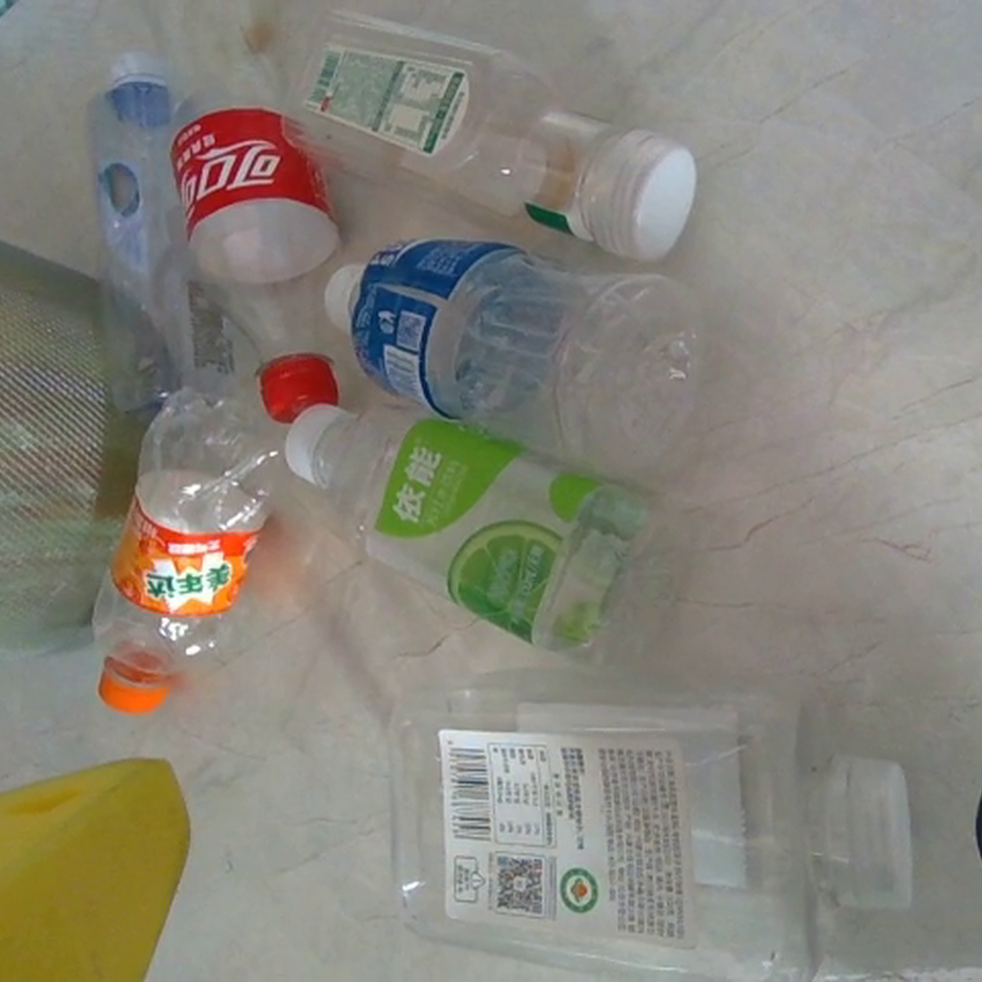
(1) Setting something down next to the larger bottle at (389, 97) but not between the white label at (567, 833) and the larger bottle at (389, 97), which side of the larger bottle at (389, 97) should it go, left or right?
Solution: left
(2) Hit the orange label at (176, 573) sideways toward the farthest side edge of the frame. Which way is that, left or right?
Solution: right
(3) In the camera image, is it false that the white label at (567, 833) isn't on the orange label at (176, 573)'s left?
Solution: no
